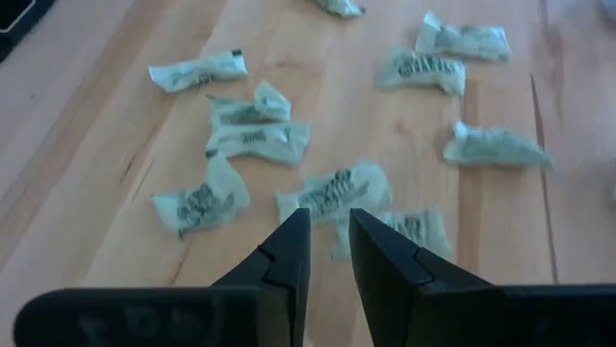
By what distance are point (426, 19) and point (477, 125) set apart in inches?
3.35

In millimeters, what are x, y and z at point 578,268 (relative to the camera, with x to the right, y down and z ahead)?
(129, 46, 147)

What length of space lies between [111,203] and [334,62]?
6.32 inches

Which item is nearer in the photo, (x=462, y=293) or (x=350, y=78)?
(x=462, y=293)

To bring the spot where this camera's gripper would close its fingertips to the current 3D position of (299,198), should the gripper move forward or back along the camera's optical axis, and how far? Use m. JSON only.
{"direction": "forward", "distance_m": 0.053}

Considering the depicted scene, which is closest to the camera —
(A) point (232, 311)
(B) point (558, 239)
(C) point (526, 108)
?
(A) point (232, 311)

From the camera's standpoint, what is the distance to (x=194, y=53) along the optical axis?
0.722 feet

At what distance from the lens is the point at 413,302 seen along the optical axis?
0.063 metres

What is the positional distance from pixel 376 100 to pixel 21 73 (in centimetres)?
24.5

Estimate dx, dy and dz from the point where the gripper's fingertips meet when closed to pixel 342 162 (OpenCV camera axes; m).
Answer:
(0.010, -0.024, 0.068)

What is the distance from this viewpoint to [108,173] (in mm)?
179

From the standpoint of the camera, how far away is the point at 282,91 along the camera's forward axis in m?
0.201

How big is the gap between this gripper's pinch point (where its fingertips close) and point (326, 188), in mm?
56

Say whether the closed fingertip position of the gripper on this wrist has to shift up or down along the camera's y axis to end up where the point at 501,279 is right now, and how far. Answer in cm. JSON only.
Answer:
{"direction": "down", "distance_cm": 3.2}

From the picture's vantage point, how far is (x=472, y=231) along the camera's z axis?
0.156 meters

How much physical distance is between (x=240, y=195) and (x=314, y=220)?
3.9 cm

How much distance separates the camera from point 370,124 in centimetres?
18.7

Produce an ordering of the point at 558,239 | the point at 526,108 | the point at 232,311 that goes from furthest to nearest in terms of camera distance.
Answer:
the point at 526,108
the point at 558,239
the point at 232,311

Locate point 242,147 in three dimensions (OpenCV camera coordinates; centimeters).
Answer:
(-3.5, -1.3, 17.3)

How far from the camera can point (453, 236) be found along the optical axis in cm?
15.6

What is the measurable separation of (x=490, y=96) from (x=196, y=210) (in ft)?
0.610

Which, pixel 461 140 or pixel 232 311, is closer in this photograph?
pixel 232 311

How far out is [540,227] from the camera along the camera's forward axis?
0.511 feet

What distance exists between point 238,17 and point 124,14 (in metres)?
0.091

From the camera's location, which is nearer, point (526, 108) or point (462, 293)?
point (462, 293)

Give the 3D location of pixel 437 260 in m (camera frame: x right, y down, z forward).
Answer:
(0.030, 0.020, 0.070)

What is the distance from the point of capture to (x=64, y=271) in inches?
6.09
